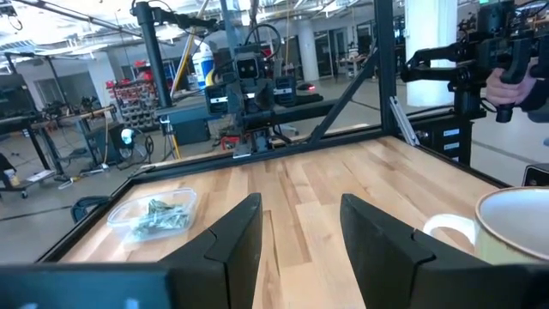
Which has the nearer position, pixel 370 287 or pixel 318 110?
pixel 370 287

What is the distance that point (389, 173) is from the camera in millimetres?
525

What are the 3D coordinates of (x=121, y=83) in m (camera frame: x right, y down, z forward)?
(-1.811, -0.853, 3.210)

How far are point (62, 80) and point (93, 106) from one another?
0.424m

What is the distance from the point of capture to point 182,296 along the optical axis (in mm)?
37

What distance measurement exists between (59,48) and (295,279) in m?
3.911

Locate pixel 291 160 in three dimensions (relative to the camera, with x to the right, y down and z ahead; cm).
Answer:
(3.3, 0.9, 64.8)

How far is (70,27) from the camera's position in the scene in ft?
9.706

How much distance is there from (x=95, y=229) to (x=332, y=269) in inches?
16.03

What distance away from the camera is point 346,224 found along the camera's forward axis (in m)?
0.097

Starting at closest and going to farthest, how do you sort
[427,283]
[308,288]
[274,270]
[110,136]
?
[427,283], [308,288], [274,270], [110,136]

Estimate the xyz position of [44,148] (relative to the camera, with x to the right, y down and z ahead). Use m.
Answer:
(-2.915, -0.101, 3.441)

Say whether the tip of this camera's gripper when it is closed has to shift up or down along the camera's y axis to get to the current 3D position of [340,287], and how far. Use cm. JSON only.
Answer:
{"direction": "down", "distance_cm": 12.9}

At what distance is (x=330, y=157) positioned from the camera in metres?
0.631

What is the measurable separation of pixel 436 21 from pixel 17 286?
374.0 cm

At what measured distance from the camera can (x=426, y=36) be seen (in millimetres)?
3088

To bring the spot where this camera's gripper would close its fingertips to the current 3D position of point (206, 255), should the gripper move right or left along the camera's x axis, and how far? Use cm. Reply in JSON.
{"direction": "left", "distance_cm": 2.6}

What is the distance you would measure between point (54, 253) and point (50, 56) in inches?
143.40

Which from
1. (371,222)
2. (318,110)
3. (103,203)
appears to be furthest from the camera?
(318,110)

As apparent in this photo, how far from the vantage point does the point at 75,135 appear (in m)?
3.579

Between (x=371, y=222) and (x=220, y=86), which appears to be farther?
(x=220, y=86)

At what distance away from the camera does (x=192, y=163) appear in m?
0.699

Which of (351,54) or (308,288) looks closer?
(308,288)

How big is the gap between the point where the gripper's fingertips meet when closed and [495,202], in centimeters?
19.6

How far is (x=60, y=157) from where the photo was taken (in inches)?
135.92

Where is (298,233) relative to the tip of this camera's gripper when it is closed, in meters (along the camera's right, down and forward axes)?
(0.022, 0.093, 0.299)

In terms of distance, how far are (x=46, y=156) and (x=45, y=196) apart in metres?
1.196
